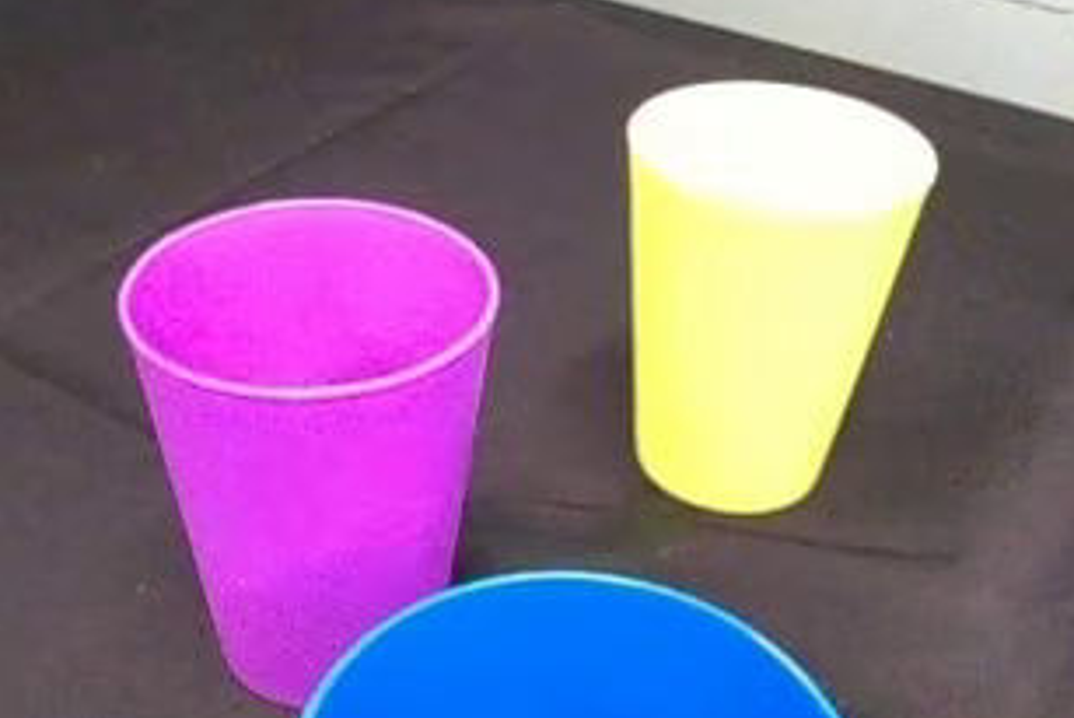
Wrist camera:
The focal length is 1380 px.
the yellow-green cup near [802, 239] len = 9 cm.
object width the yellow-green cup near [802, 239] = 5 cm.
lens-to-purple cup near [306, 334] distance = 27 cm.
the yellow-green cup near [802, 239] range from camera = 26 cm.
